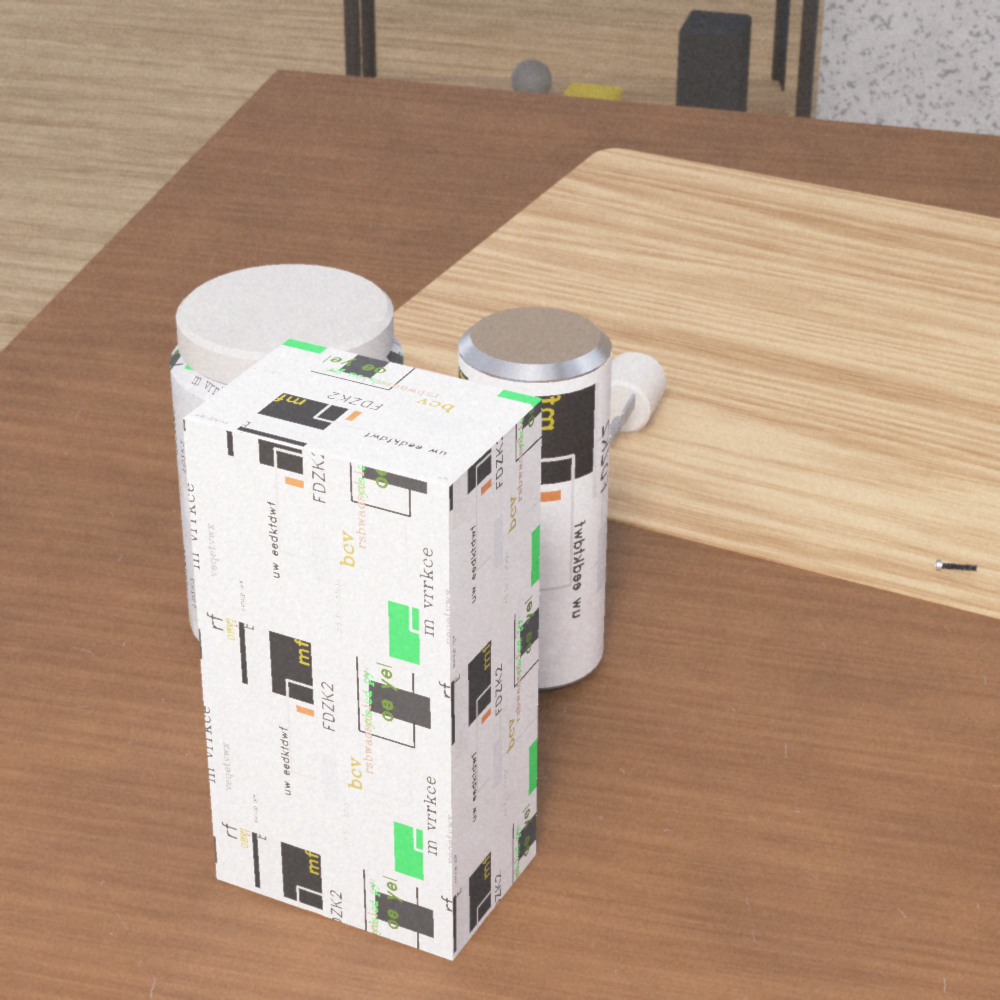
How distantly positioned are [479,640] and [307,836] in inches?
3.74

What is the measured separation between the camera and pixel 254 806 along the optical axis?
737mm

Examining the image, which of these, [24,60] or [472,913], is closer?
[472,913]

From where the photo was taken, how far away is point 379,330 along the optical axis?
0.813 meters

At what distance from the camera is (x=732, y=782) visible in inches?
31.79

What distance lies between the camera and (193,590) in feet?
2.830

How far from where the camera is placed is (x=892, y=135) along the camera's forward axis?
52.47 inches

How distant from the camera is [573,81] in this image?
3.316m

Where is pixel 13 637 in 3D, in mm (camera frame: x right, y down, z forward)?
(-184, 52, 884)

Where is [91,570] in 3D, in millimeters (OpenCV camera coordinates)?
(-161, 28, 926)

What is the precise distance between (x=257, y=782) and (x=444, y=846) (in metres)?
0.066

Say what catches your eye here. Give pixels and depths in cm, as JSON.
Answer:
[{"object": "box", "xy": [369, 638], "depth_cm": 68.1}]

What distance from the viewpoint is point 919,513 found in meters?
0.964

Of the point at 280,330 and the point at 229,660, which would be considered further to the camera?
the point at 280,330

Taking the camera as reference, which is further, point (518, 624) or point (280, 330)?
point (280, 330)

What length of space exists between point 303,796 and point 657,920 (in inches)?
4.74

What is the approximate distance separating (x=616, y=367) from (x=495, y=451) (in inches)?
14.37

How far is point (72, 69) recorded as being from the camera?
3.398 metres
